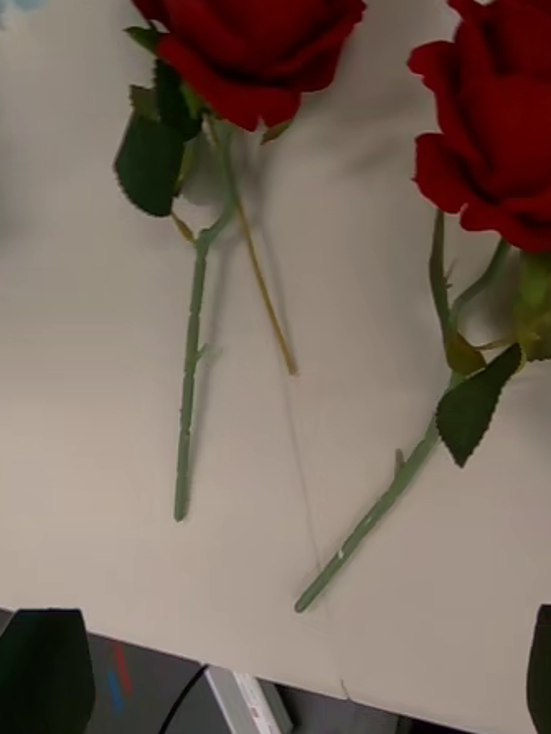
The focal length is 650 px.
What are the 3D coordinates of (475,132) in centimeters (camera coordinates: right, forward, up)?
(5.8, 18.1, 6.8)

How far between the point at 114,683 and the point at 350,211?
1804 mm

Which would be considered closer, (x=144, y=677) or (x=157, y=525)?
(x=157, y=525)

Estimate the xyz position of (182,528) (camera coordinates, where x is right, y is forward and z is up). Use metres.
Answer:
(-0.054, 0.387, -0.093)

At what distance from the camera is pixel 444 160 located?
189 mm

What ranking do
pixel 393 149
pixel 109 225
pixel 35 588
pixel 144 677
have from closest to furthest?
pixel 393 149, pixel 109 225, pixel 35 588, pixel 144 677

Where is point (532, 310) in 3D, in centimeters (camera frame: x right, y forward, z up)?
(9.3, 23.0, 2.0)

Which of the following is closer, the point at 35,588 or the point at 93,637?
the point at 35,588

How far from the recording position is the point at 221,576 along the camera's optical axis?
38.4cm

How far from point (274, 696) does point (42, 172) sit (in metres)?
1.371

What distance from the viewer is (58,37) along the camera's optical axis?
12.44 inches

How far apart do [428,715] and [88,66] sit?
0.369 metres

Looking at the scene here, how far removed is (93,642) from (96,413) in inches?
62.38

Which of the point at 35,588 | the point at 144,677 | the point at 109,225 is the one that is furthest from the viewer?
the point at 144,677

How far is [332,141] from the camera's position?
263 millimetres

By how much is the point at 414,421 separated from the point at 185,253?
0.451ft

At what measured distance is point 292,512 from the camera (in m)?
0.341

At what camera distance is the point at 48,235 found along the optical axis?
365 mm

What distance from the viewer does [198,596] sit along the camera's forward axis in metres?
0.399

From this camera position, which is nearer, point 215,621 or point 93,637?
point 215,621

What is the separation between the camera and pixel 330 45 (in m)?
0.215

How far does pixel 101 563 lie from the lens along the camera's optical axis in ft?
1.435

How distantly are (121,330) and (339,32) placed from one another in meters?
0.205
